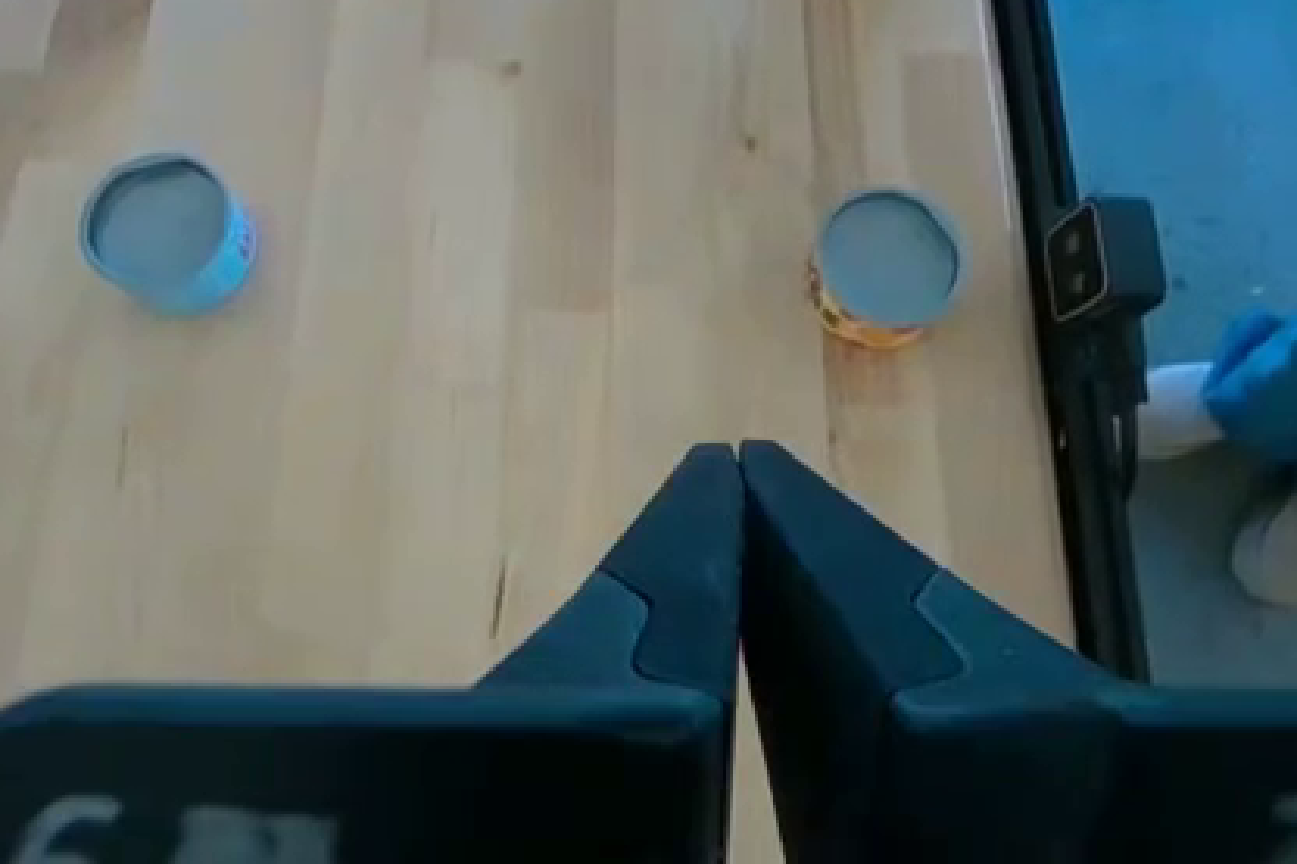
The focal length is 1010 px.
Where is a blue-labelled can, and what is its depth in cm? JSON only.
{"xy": [169, 235], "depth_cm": 43.7}
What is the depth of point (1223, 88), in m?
1.454
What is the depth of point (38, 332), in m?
0.450
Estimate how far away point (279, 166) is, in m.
0.479
